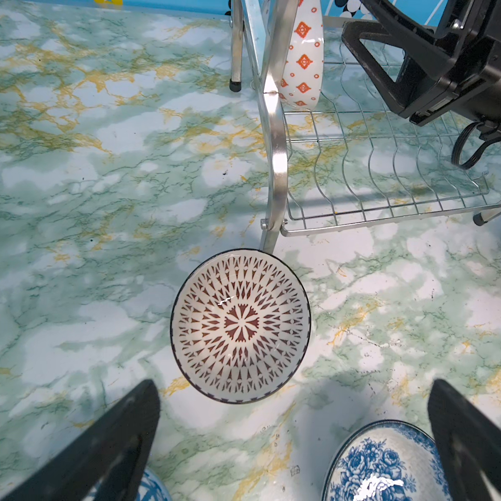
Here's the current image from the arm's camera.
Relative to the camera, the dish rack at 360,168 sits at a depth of thirty-nine centimetres.
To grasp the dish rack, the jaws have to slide right.
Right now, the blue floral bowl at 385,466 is twenty-four centimetres from the gripper tips.
